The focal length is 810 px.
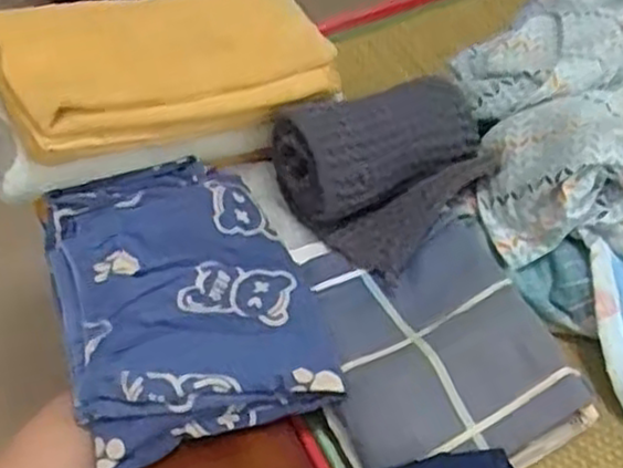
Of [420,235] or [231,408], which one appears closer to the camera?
[231,408]

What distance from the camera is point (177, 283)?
69.5 centimetres

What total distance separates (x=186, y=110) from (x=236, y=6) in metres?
0.14

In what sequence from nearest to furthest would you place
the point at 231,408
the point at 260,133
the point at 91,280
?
1. the point at 231,408
2. the point at 91,280
3. the point at 260,133

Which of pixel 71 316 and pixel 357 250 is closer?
pixel 71 316

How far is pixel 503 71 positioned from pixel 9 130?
1.585 feet

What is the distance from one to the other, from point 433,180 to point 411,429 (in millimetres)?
249

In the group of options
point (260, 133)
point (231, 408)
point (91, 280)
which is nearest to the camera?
point (231, 408)

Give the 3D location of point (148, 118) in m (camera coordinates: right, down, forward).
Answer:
(-0.143, -0.101, 0.713)

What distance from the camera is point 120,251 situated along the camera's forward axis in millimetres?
709

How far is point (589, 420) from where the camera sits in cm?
67.2

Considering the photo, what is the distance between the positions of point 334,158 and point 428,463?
277 mm

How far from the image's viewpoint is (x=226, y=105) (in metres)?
0.75

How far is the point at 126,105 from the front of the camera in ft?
2.35

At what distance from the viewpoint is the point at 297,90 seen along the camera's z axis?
0.80 m

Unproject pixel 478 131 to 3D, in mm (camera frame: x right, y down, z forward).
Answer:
(166, -102, 793)

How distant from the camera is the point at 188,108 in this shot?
2.396 feet

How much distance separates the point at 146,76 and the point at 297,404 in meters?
0.33

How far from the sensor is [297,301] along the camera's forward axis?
69.0cm

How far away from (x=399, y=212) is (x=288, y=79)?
6.82 inches

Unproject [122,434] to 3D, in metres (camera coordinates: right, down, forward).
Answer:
(-0.144, 0.152, 0.619)

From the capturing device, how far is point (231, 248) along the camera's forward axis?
740 mm

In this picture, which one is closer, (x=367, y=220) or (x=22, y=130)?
(x=22, y=130)
